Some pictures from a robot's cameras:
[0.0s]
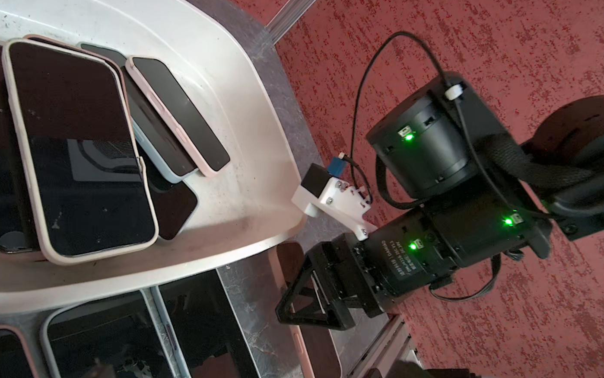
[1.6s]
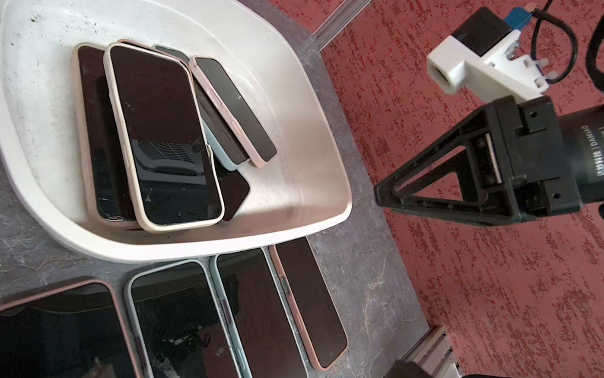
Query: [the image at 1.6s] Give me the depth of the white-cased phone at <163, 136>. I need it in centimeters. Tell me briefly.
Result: I'd say 22.7 cm.
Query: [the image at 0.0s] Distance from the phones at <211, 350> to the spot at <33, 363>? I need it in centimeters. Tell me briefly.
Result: Just about 13.4 cm.
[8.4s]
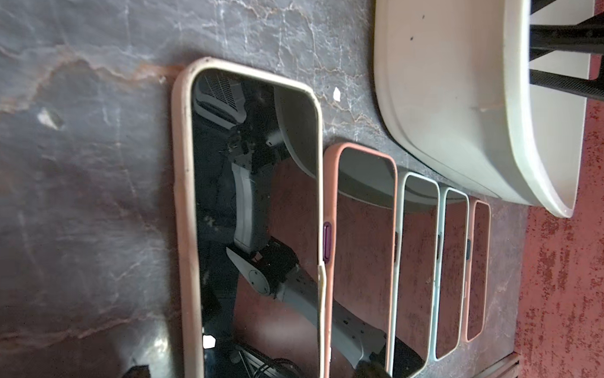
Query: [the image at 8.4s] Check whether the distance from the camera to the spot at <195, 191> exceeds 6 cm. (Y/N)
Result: Y
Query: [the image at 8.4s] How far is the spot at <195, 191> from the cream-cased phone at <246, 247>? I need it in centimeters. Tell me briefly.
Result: Around 3.2 cm, point to point.
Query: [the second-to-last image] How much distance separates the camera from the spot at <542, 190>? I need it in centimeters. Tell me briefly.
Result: Around 19.4 cm.
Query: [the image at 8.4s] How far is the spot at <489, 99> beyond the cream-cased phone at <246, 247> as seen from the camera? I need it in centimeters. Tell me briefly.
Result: I'd say 3.1 cm.
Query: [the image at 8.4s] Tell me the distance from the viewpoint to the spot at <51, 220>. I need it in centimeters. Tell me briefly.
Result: Depth: 7.4 cm.
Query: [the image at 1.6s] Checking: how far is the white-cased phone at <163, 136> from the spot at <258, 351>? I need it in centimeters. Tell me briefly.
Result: Close to 20.2 cm.
